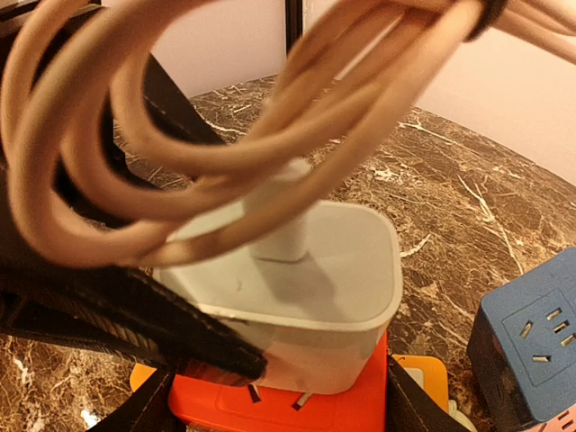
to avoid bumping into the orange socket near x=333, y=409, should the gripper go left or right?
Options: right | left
left
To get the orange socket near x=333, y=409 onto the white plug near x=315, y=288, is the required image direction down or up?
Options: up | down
up
